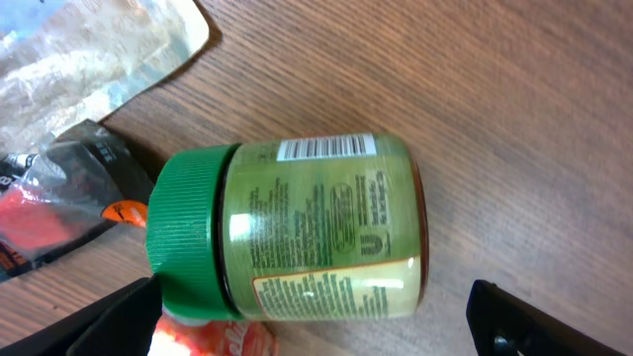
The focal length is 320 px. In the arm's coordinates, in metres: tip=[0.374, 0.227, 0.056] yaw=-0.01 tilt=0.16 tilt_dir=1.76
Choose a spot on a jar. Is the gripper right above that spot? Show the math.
Jar: at (287, 219)
Where the gripper would land: (312, 294)
Error right in the picture ≈ -0.007 m
Error up in the picture ≈ 0.025 m
Picture right, in the arm's axes = (cos(yaw), sin(yaw)) = (cos(-0.01), sin(-0.01)) = (1.000, -0.010)
Picture up, in the arm's axes = (-sin(yaw), cos(yaw)) = (0.010, 1.000)
Move = error right * picture right + error up * picture up = -0.007 * (1.000, -0.010) + 0.025 * (0.010, 1.000) = (-0.007, 0.025) m
Goal = tip + move = (0.374, 0.227) + (-0.007, 0.025) = (0.367, 0.252) m
Distance to move = sqrt((-0.007)^2 + 0.025^2) = 0.026 m
Lined up (within 0.02 m)? 0.026 >= 0.02, so no
